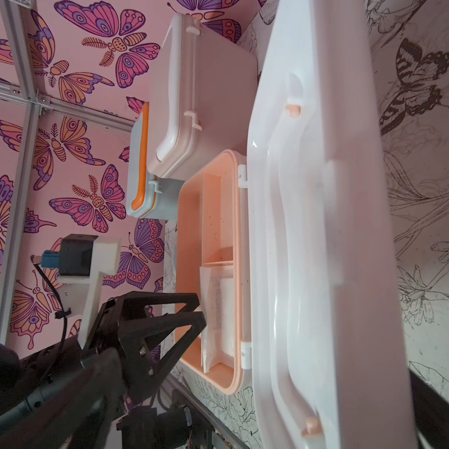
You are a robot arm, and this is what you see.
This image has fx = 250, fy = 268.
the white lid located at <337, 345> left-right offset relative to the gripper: Right: 2.1 centimetres.
